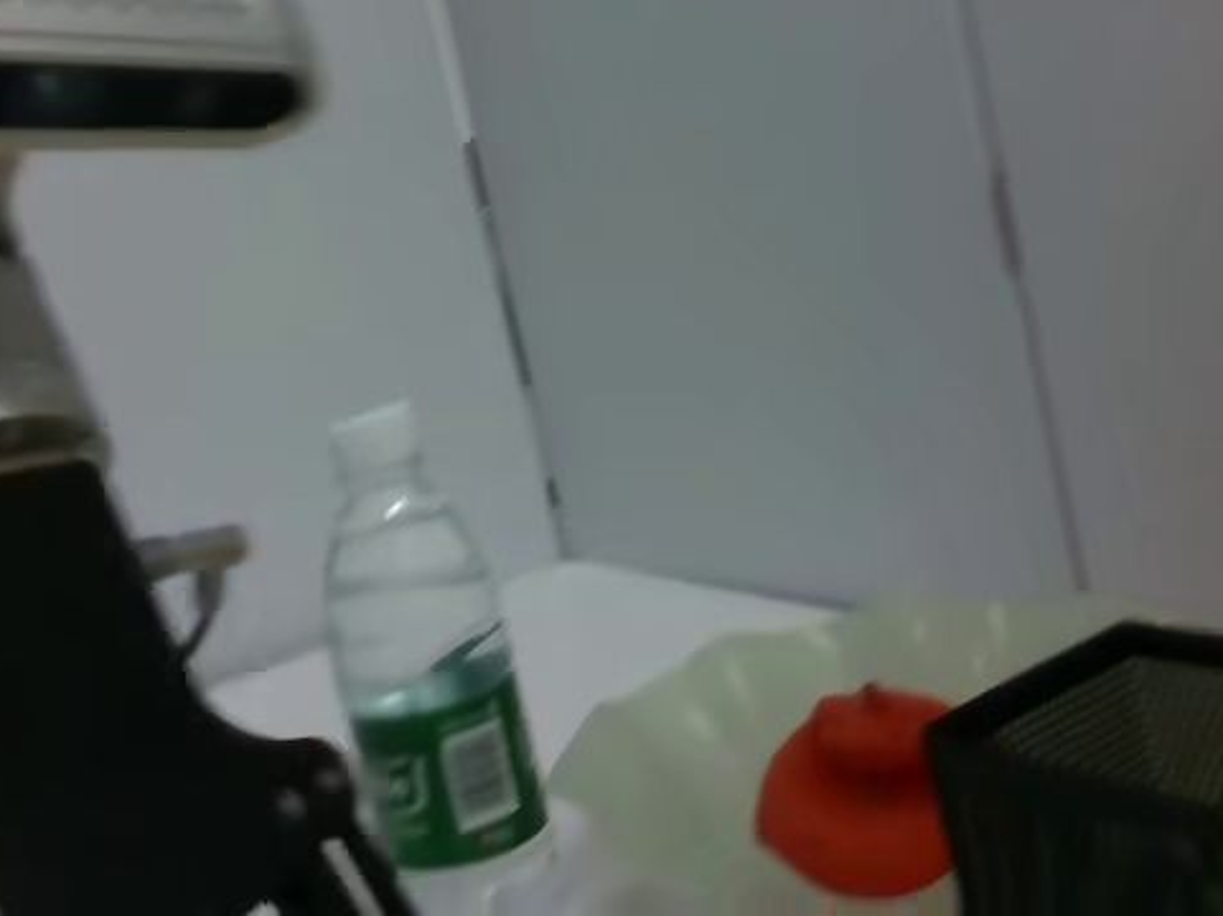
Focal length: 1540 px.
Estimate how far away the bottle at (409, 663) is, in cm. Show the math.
Actual size ≈ 5.7 cm
Edge pixels: (338, 681), (506, 639)
Apparent size = √((506 − 338)² + (681 − 639)²) = 173 px
Distance = focal length × actual size / apparent size = 1540 × 5.7 / 173 = 50.7 cm
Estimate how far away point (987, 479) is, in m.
0.672
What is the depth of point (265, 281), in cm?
91.7
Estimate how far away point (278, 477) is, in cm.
91.9
